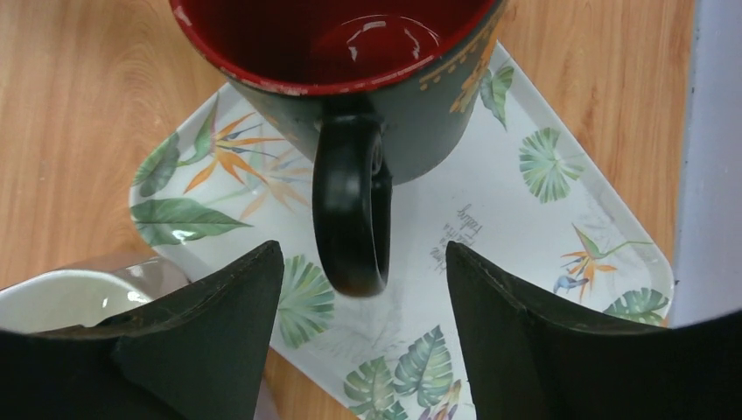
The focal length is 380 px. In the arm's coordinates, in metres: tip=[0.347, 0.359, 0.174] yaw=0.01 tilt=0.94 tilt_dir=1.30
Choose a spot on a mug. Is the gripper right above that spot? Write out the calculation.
Mug: at (353, 94)
Going straight down, the gripper lands at: (294, 233)
Gap right in the image ≈ -0.016 m (measured parallel to the ground, though from here the point appears right of the landing spot)
Gap up in the image ≈ 0.046 m
Image right, in the arm's axes = (cos(yaw), sin(yaw)) = (cos(0.01), sin(0.01)) = (1.000, 0.010)
Image up, in the arm's axes = (-sin(yaw), cos(yaw)) = (-0.010, 1.000)
Move = gap right × image right + gap up × image up = -0.016 × (1.000, 0.010) + 0.046 × (-0.010, 1.000) = (-0.016, 0.046) m
Goal = tip + move = (0.347, 0.359) + (-0.016, 0.046) = (0.331, 0.405) m
Length of the move = √((-0.016)² + 0.046²) = 0.049 m
Lined up (within 0.02 m)? 0.049 ≥ 0.02, so no
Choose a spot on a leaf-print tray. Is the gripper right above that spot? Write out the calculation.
Leaf-print tray: at (519, 199)
Going straight down, the gripper lands at: (294, 233)
Gap right in the image ≈ 0.204 m
Gap up in the image ≈ 0.027 m
Image right, in the arm's axes = (cos(yaw), sin(yaw)) = (cos(0.01), sin(0.01)) = (1.000, 0.010)
Image up, in the arm's axes = (-sin(yaw), cos(yaw)) = (-0.010, 1.000)
Move = gap right × image right + gap up × image up = 0.204 × (1.000, 0.010) + 0.027 × (-0.010, 1.000) = (0.204, 0.029) m
Goal = tip + move = (0.347, 0.359) + (0.204, 0.029) = (0.551, 0.388) m
Length of the move = √(0.204² + 0.029²) = 0.206 m
Lined up (within 0.02 m)? 0.206 ≥ 0.02, so no
